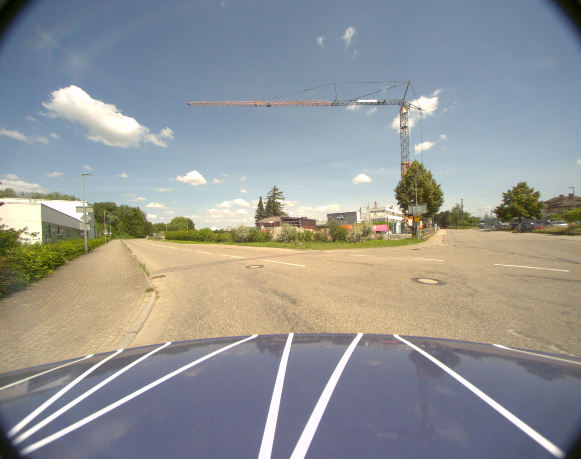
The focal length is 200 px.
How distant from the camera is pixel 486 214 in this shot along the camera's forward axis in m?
68.9

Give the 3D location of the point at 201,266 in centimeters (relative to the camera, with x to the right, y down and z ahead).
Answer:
(-436, 168, 989)

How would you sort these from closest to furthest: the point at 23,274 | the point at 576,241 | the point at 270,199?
the point at 23,274 → the point at 576,241 → the point at 270,199

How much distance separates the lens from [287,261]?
420 inches

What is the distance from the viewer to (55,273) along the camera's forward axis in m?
8.45

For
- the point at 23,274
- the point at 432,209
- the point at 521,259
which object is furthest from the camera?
the point at 432,209

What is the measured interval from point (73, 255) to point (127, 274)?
910 centimetres

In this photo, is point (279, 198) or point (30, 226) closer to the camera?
point (30, 226)

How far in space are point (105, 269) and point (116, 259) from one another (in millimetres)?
4882

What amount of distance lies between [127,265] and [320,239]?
17.0 meters

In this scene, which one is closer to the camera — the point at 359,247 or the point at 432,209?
the point at 359,247

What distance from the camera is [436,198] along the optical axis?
97.8 feet

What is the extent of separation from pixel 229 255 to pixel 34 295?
361 inches

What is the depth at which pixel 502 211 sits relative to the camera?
4166cm

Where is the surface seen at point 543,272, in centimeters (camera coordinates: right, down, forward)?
(816, 131, 660)

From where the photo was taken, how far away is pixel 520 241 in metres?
16.1

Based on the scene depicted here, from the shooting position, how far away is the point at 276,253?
14942 mm

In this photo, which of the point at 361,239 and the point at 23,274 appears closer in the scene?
the point at 23,274

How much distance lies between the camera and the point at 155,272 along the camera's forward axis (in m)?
9.14

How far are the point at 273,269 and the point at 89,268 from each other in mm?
8894

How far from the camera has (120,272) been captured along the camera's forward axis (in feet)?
28.2

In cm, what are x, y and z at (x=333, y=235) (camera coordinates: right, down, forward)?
(439, 39, 2148)

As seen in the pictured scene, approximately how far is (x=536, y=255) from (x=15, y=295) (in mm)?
19591
